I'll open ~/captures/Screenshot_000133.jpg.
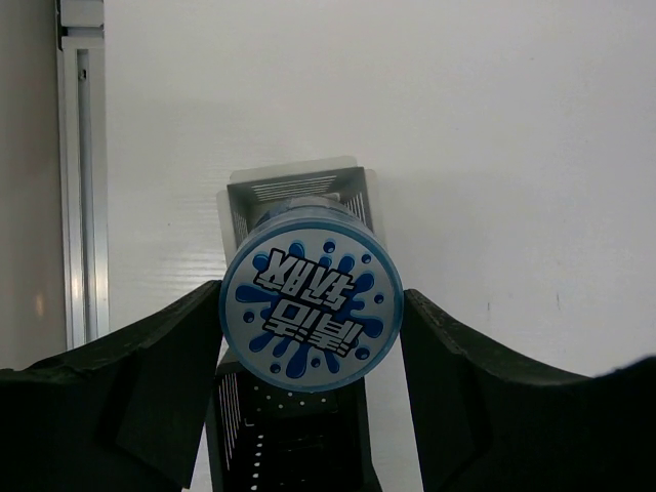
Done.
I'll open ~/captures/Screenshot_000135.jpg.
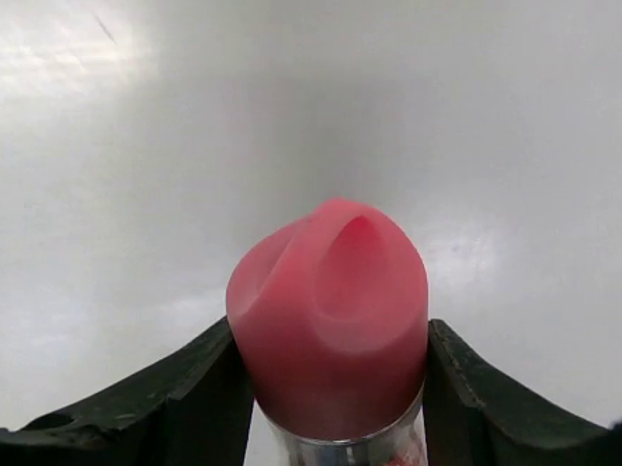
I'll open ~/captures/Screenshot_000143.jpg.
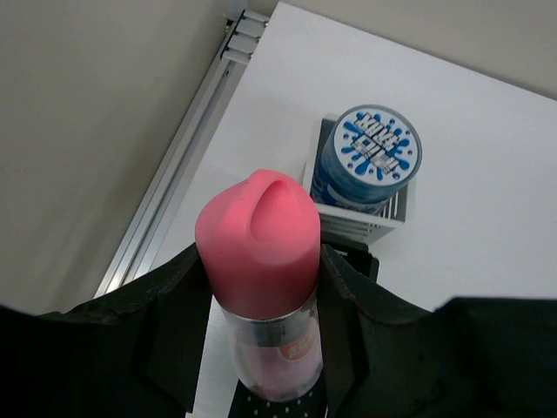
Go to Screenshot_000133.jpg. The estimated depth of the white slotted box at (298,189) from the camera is 23.6 centimeters.
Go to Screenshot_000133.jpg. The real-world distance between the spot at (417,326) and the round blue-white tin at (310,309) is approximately 3.9 centimeters.
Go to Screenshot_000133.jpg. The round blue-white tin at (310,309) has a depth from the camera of 13.8 centimeters.
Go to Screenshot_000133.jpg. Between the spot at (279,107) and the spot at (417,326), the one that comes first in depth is the spot at (417,326).
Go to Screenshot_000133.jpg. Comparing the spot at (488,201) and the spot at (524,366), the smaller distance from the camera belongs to the spot at (524,366).
